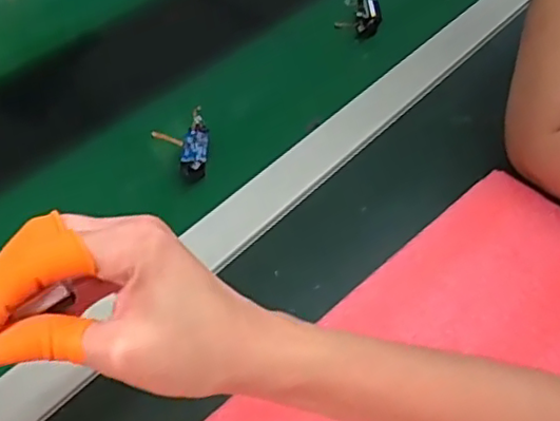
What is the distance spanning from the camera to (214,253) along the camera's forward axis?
1.541ft

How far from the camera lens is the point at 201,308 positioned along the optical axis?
26.4 centimetres

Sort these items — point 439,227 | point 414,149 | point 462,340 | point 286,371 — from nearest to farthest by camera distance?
point 286,371
point 462,340
point 439,227
point 414,149

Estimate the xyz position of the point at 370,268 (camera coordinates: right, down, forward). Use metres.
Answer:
(0.063, 0.040, 0.458)

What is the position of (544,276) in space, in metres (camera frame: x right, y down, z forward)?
(0.185, 0.046, 0.465)

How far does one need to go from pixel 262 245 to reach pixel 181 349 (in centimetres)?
21.9

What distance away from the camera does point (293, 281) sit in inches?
18.05

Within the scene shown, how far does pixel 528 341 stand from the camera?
0.423m

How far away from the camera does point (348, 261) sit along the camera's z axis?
1.526 ft

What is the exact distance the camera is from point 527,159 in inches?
19.50

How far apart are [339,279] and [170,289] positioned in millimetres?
217

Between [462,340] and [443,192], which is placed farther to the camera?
[443,192]

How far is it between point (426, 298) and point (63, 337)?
25.6 cm

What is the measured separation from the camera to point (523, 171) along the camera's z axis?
50.7 cm

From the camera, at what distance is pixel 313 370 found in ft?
0.909

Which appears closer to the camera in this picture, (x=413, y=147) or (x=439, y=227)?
(x=439, y=227)

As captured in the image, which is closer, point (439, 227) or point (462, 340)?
point (462, 340)

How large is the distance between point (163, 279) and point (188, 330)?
23 millimetres

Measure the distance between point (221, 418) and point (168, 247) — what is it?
0.521 ft

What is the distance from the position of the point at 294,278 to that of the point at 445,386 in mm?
172

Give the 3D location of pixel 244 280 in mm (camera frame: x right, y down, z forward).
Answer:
(-25, 48, 458)

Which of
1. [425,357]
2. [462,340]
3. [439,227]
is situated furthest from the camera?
[439,227]

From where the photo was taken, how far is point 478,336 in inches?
16.58
